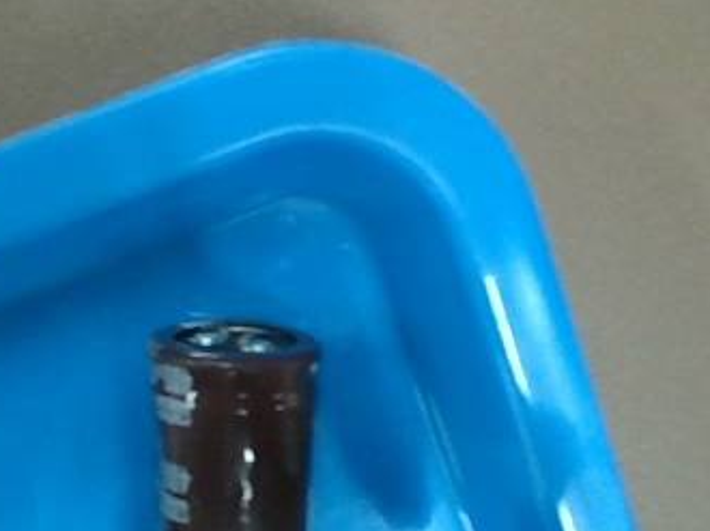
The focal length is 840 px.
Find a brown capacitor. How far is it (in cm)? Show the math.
Position in the image: (233, 381)
Opposite edges: (163, 511), (307, 512)
Apparent size = sqrt((307 - 163)^2 + (512 - 511)^2) = 144 px
Actual size: about 2.4 cm
Distance from the camera = focal length * actual size / apparent size = 840 * 2.4 / 144 = 14.0 cm
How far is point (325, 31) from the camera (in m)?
0.149
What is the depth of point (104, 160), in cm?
11.8
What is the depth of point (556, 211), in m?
0.159
